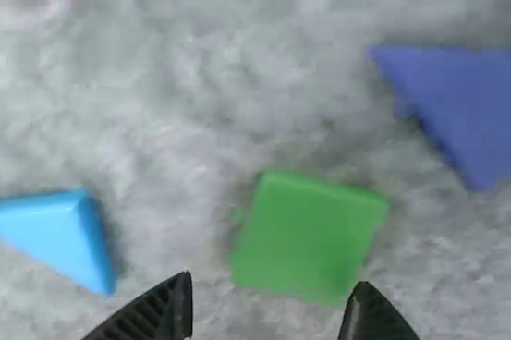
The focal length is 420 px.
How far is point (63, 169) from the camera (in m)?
0.12
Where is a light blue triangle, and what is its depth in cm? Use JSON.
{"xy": [52, 226], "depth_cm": 11.9}
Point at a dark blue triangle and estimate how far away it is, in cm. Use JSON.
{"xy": [454, 88], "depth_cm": 10.0}
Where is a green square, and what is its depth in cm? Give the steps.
Position in the image: (304, 239)
Endpoints: (244, 223), (367, 252)
Apparent size = √((367 − 244)² + (252 − 223)²) = 126 px
Physical size ≈ 3.5 cm
Depth = focal length × physical size ÷ apparent size = 420 × 3.5 ÷ 126 = 11.7 cm
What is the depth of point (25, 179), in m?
0.12
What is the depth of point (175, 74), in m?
0.11
